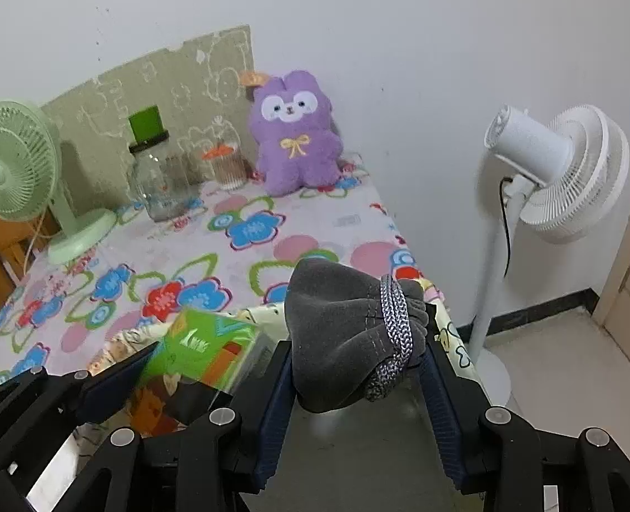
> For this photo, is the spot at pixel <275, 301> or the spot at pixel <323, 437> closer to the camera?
the spot at pixel <323, 437>
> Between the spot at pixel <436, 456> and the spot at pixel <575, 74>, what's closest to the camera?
the spot at pixel <436, 456>
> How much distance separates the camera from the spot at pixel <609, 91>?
55.9 cm
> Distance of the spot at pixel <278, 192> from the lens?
52.4 cm
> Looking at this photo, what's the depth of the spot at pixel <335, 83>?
57.4 cm
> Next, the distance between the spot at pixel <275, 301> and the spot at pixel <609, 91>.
94.2 cm
